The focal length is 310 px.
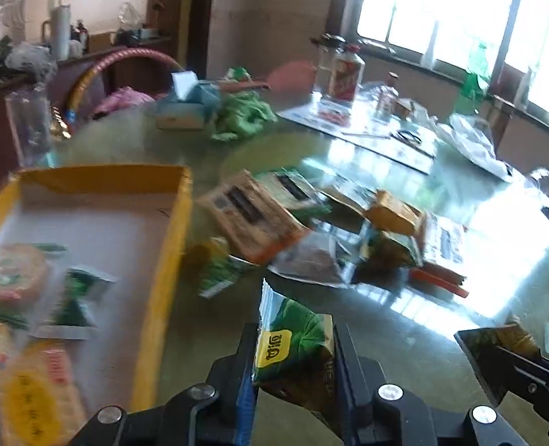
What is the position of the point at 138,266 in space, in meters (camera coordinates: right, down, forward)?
(-0.115, 0.034, 0.248)

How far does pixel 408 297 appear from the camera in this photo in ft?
0.980

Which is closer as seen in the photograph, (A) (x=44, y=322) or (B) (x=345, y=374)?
(B) (x=345, y=374)

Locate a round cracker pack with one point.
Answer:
(12, 274)

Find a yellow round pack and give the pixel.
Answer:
[35, 406]

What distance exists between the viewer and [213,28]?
1615 mm

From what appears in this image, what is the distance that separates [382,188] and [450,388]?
0.945 ft

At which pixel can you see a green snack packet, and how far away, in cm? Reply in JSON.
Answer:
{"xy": [295, 340], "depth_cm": 9.8}

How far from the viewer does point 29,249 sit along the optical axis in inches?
8.77

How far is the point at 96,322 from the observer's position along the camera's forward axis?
0.651 ft

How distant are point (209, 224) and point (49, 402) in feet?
0.757

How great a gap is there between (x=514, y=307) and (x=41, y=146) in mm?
747

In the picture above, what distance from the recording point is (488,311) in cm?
29.1

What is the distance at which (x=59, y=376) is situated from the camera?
144 millimetres

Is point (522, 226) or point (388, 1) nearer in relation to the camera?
point (522, 226)

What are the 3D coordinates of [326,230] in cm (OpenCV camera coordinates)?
(5.8, 0.8, 34.5)

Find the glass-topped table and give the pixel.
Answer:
[530,264]

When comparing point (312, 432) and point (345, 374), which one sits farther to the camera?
point (312, 432)

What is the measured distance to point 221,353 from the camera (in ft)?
0.765

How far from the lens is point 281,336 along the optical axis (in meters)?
0.101

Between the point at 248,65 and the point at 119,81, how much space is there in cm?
82.5

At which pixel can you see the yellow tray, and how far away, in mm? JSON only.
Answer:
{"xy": [170, 243], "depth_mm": 222}
